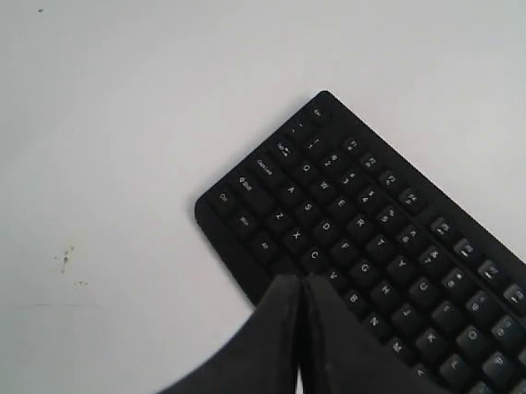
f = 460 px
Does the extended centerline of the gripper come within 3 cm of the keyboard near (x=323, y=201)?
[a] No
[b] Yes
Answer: a
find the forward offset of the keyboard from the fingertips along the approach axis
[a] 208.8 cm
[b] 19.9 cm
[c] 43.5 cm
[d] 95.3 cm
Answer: b
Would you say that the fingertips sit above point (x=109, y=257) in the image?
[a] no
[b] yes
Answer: a
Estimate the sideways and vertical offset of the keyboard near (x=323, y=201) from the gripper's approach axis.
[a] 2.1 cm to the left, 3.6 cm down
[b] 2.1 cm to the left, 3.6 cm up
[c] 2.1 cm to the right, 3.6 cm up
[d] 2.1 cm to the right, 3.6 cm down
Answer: d
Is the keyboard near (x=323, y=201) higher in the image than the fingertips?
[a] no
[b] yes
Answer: b
